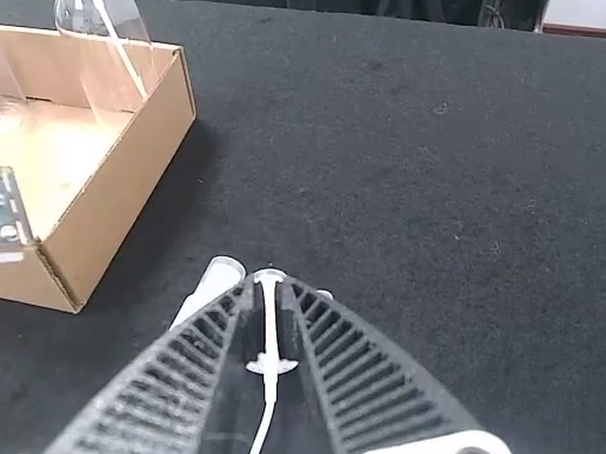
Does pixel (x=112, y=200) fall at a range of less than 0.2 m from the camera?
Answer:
No.
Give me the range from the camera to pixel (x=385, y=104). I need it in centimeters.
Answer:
I'd say 33.9 cm.
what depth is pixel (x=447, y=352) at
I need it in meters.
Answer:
That's 0.225 m.
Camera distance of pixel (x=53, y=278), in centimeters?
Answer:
Roughly 22.6 cm from the viewpoint.
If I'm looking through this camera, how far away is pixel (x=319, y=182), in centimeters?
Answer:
Pixel (x=319, y=182) sits about 29.5 cm away.
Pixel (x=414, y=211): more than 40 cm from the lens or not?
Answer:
No.
